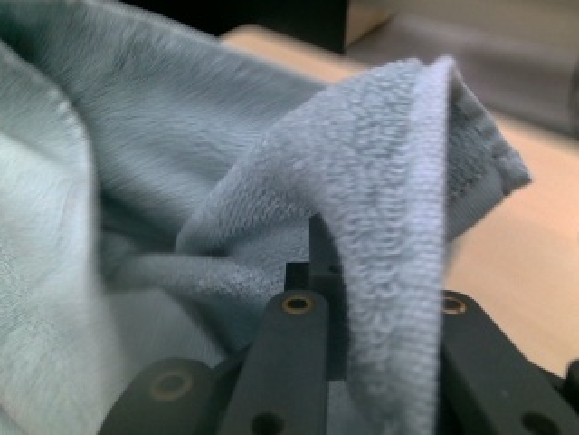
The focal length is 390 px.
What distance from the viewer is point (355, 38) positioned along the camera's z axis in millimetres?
1700

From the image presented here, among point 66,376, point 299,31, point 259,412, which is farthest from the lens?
point 299,31

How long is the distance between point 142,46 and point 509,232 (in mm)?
285

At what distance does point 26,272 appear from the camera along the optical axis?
0.211m

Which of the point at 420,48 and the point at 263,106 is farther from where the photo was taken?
the point at 420,48

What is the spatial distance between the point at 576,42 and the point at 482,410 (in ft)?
4.834

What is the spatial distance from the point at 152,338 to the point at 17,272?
0.078 metres

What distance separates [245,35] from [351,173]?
1.875 ft

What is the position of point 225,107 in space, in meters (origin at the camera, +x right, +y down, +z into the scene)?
(-0.034, -0.059, 0.214)

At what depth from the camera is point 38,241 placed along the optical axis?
215 millimetres

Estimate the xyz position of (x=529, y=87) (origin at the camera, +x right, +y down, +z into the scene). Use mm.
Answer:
(894, -483, 1401)

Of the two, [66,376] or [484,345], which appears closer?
[484,345]

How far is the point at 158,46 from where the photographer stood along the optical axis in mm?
220

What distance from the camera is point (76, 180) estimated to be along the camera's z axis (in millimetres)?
228

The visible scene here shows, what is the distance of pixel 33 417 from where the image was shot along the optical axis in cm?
18.6

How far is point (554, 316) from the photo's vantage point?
24.9cm

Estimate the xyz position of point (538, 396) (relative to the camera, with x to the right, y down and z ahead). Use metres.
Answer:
(0.033, 0.023, 0.049)

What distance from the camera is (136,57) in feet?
0.738

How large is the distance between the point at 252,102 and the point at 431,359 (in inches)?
6.85

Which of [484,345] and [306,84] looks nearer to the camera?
[484,345]

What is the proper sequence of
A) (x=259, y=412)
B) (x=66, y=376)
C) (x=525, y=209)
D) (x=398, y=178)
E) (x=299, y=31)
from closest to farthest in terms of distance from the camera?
(x=259, y=412), (x=398, y=178), (x=66, y=376), (x=525, y=209), (x=299, y=31)

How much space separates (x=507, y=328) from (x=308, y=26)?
1164mm

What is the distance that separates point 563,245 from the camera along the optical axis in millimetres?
282
